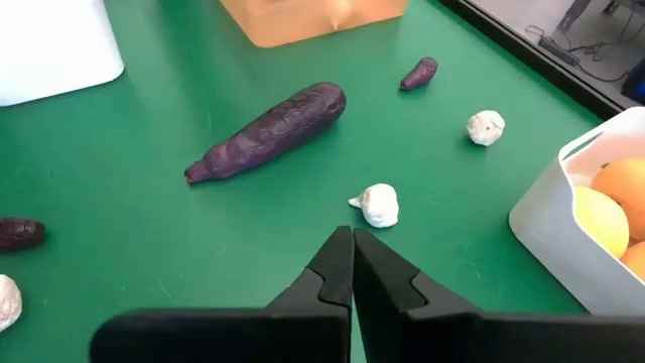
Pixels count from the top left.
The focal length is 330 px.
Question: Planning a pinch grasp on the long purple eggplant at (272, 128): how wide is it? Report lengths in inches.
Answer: Around 1.5 in.

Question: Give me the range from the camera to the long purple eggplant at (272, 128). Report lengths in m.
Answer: Around 0.278 m.

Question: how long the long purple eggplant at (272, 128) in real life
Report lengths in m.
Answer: Around 0.159 m.

